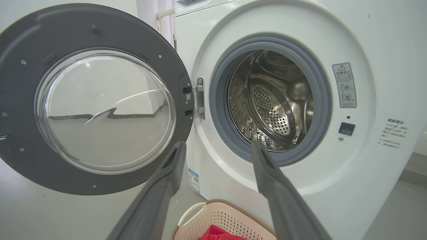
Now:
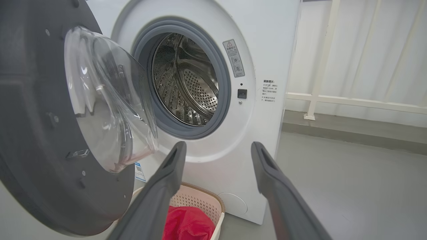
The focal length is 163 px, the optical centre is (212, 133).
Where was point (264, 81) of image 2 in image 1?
[389, 120]
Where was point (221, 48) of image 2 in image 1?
[328, 72]
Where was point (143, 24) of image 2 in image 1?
[234, 40]
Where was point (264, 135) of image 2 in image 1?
[371, 185]
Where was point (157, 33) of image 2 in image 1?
[249, 50]
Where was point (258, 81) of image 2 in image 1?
[379, 118]
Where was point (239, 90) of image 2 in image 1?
[343, 123]
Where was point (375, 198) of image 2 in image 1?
out of view
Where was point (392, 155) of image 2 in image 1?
out of view
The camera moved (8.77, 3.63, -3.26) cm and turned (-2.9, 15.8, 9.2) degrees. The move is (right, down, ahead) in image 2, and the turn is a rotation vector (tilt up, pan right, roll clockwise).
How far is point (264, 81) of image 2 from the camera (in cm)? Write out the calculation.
Match in image 1: (389, 120)
Lens distortion: too large to triangulate
Depth ≈ 34.4 cm
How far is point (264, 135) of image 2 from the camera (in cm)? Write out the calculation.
Match in image 1: (371, 185)
Lens distortion: too large to triangulate
Depth ≈ 39.9 cm
